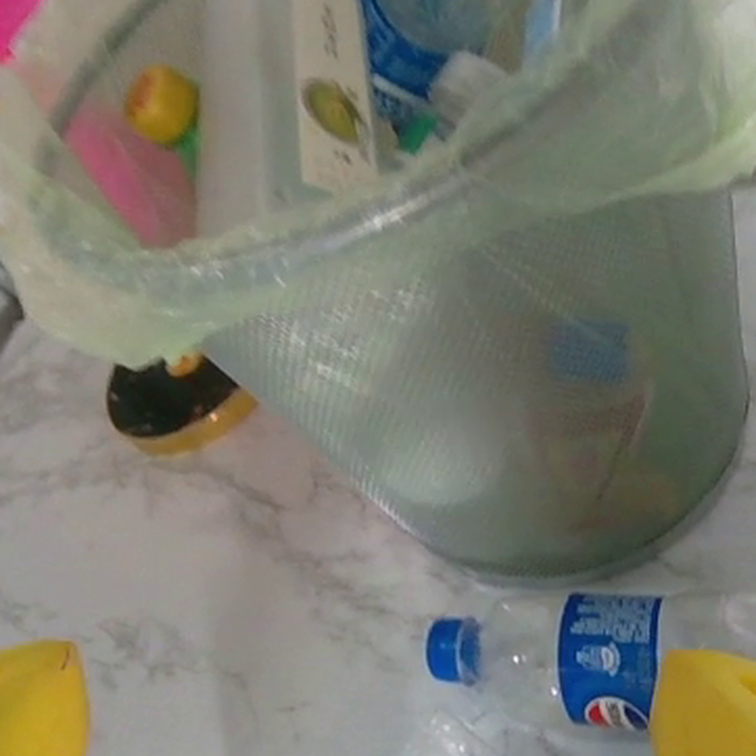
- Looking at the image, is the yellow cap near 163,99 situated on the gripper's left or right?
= left
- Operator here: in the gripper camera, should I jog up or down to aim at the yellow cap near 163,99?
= up
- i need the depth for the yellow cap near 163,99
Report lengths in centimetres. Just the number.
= 33.7
